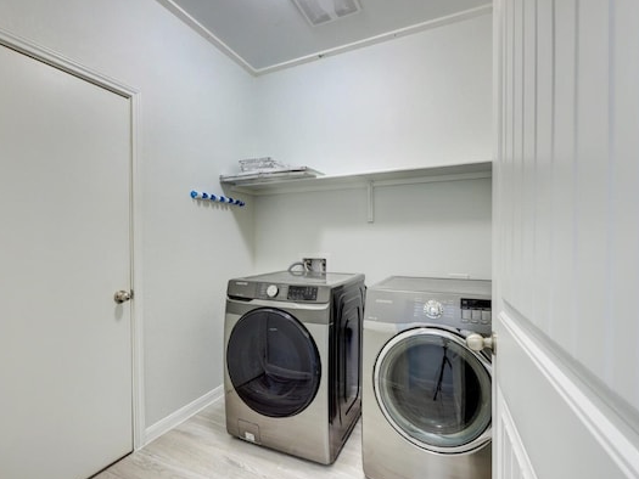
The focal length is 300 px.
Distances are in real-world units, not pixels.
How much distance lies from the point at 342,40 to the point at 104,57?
1.55 m

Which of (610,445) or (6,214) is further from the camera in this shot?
(6,214)

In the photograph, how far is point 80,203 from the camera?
4.84 feet

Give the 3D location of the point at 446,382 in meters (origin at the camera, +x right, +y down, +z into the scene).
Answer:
(0.57, 0.65, 1.35)

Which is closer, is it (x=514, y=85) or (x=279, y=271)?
(x=514, y=85)

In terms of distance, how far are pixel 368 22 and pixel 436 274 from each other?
178 cm

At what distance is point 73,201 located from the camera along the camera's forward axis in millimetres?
1447

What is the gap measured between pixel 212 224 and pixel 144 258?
0.59 meters

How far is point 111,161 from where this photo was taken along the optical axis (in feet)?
5.30

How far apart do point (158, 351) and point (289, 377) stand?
85 centimetres

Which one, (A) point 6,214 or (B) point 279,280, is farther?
(B) point 279,280

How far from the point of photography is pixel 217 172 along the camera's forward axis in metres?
2.30

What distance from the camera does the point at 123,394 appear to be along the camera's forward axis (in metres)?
1.64

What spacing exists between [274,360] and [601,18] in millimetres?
1750

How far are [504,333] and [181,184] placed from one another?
6.43 ft

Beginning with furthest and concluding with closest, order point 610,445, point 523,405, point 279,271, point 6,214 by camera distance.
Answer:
point 279,271 → point 6,214 → point 523,405 → point 610,445

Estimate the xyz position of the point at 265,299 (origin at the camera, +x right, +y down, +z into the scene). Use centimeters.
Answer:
(-30, 34, 168)

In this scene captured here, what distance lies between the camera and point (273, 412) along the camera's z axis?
1.64 meters

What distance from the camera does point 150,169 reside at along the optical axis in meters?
1.81

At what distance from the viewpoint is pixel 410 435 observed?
135 centimetres

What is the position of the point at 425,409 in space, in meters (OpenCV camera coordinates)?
(0.49, 0.79, 1.38)

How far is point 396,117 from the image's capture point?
2231mm

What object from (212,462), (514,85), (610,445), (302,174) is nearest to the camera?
(610,445)
